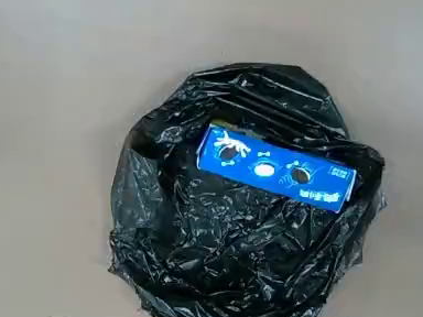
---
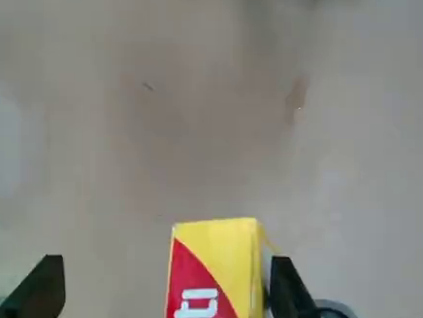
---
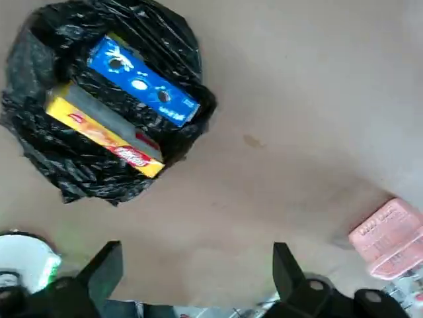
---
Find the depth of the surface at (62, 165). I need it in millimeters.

Approximately 461 mm.

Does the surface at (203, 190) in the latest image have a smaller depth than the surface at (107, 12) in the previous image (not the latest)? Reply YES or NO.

NO.

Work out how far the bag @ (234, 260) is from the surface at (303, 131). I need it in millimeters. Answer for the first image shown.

Approximately 198 mm.

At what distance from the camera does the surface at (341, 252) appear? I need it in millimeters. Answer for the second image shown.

Approximately 562 mm.

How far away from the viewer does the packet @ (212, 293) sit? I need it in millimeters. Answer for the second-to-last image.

Approximately 136 mm.

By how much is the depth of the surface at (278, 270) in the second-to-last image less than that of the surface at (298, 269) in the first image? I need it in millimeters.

431 mm.

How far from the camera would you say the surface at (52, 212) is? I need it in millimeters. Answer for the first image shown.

Approximately 565 mm.

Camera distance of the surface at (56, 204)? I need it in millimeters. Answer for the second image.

Approximately 642 mm.

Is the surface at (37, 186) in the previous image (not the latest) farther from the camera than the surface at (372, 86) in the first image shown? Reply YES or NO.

YES.

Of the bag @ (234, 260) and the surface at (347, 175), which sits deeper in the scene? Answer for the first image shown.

The bag @ (234, 260).

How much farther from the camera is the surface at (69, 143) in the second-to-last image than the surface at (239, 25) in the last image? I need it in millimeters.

148 mm.

